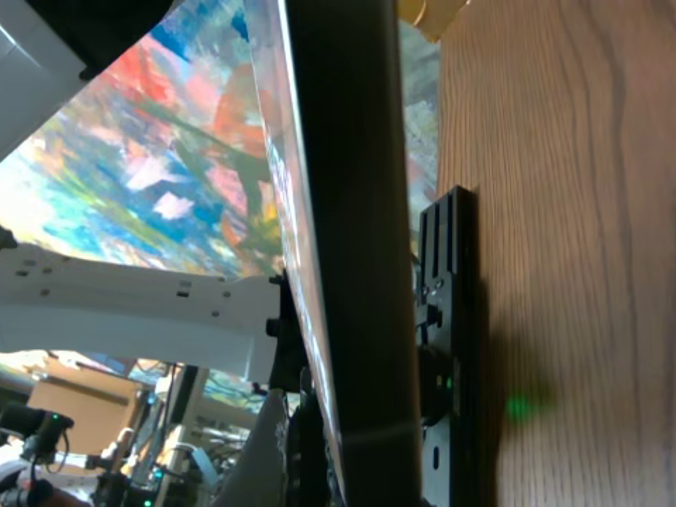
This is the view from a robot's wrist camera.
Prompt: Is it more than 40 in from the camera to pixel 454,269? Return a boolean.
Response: false

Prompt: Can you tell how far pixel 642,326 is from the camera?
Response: 28 cm

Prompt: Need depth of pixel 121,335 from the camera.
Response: 28 cm

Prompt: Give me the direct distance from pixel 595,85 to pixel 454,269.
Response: 19 cm

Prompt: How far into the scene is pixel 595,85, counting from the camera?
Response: 39 cm

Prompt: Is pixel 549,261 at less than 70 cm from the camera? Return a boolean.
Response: true

